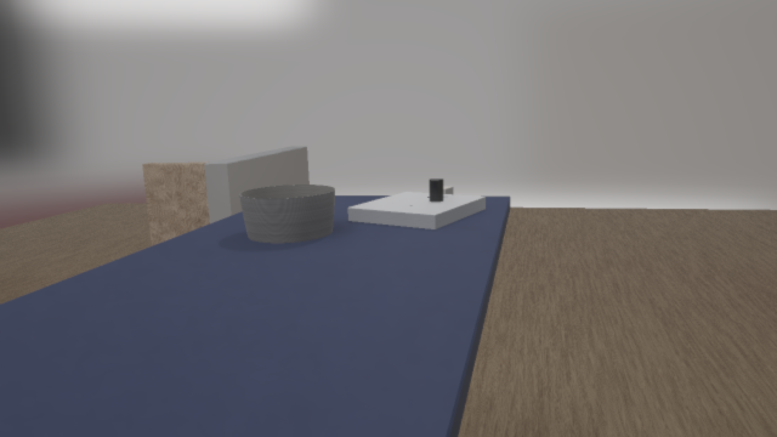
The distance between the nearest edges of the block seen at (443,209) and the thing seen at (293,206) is 5.7 cm.
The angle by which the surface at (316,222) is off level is 83°.
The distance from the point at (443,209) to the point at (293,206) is 27.9 cm.
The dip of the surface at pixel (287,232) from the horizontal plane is 82°.
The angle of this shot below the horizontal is 11°.
